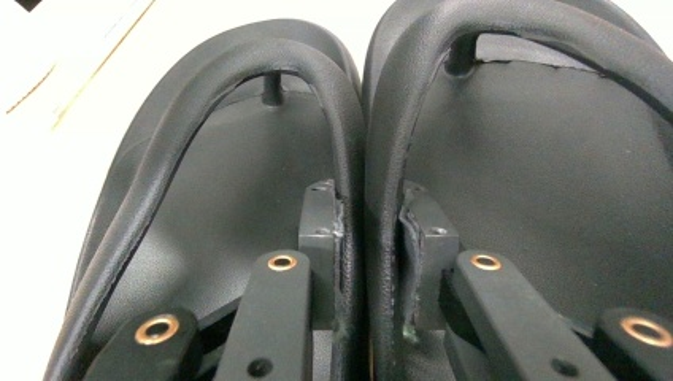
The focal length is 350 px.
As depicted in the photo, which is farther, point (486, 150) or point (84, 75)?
point (84, 75)

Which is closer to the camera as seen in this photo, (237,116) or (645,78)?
(645,78)

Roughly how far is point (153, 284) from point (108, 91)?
0.182m

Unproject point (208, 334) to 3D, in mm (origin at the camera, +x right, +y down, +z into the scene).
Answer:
(-23, 26, 62)

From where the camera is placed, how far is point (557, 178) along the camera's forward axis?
0.545ft

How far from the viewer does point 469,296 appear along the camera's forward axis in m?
0.064

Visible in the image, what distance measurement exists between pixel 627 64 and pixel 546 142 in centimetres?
8.0

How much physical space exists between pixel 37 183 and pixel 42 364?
0.122 meters

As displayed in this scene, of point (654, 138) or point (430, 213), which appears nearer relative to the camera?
point (430, 213)

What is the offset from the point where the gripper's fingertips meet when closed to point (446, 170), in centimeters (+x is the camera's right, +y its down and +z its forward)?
(4.6, -1.6, 5.6)

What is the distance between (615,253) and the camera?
0.480 ft

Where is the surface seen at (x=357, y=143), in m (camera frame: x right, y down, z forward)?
(0.007, -0.014, 0.106)

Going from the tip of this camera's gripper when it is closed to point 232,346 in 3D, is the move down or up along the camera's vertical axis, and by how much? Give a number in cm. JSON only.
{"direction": "down", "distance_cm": 1.7}

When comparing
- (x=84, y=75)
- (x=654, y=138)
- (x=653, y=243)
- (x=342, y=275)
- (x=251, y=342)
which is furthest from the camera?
(x=84, y=75)

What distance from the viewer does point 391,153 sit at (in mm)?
89

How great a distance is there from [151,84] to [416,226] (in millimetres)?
238

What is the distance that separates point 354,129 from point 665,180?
0.164 metres

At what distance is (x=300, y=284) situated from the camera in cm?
6.5

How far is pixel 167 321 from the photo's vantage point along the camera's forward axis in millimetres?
59

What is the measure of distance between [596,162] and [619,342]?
0.493ft

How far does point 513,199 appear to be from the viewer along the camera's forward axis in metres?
0.161

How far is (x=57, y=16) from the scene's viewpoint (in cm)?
32.5

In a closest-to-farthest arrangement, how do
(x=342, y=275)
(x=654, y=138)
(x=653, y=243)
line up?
(x=342, y=275) < (x=653, y=243) < (x=654, y=138)

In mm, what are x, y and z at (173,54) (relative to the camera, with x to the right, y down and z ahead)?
(-121, -101, 257)

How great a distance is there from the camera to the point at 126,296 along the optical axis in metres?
0.137

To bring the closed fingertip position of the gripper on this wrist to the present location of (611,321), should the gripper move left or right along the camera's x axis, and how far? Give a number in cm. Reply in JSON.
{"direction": "right", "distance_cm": 3.7}

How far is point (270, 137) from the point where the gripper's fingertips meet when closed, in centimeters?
8.7
